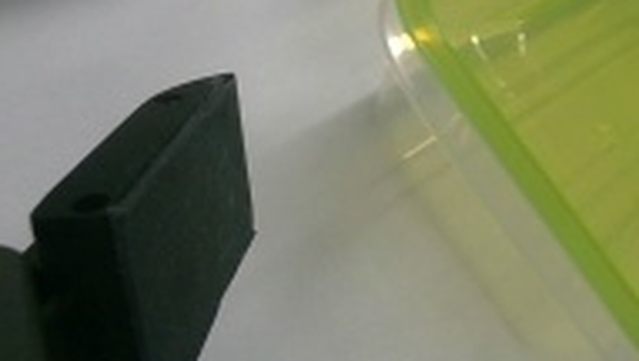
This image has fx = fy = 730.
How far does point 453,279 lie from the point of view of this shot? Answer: Approximately 0.169 meters
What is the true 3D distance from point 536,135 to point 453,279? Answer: Approximately 0.051 meters
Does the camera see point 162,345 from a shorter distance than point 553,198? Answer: Yep
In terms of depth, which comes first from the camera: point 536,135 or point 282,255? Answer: Point 282,255
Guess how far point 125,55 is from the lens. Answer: Approximately 0.165 meters
